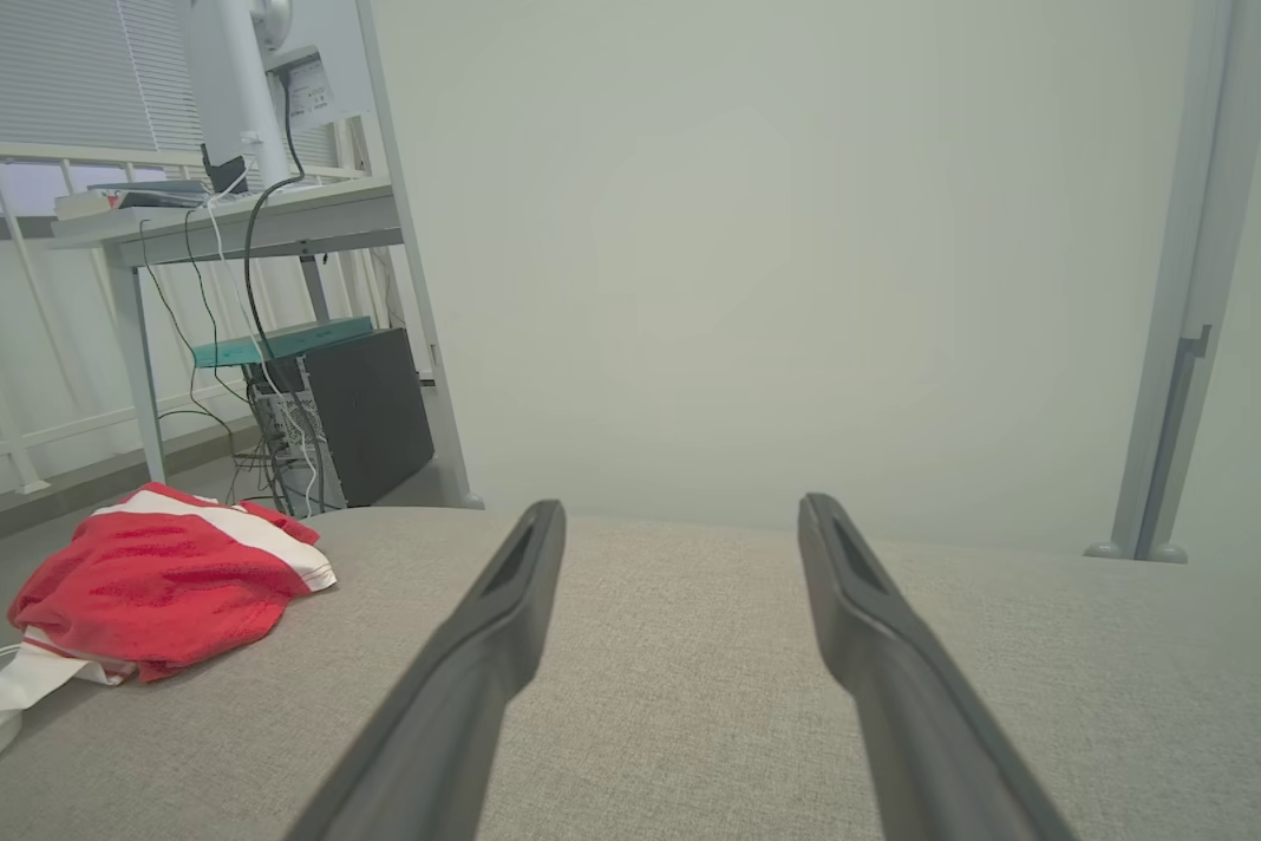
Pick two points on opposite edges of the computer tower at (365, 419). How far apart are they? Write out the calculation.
Physical size ≈ 49.0 cm
Edge pixels: (265, 444), (423, 405)
Size in pixels = √((423 − 265)² + (444 − 405)²) = 163 px
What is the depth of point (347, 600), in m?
0.44
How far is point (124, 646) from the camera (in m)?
0.35
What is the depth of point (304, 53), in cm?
99.3
